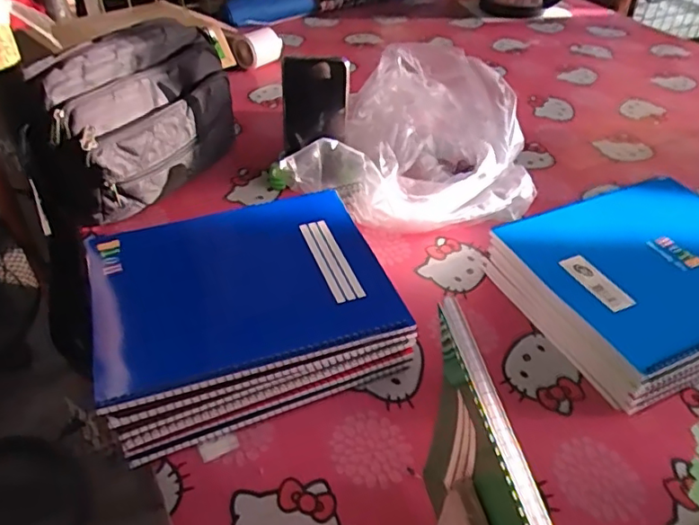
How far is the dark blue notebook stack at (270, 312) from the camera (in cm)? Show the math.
Endpoints: (94, 402), (396, 288)
True size ≈ 30.1 cm
Apparent size = √((396 - 94)² + (402 - 288)²) = 323 px
Focal length ≈ 560 px
Depth = focal length × true size / apparent size = 560 × 30.1 / 323 = 52.2 cm
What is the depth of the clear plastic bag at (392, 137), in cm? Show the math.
Endpoints: (280, 166), (522, 166)
True size ≈ 31.7 cm
Apparent size = 522 - 280 = 242 px
Depth = focal length × true size / apparent size = 560 × 31.7 / 242 = 73.4 cm
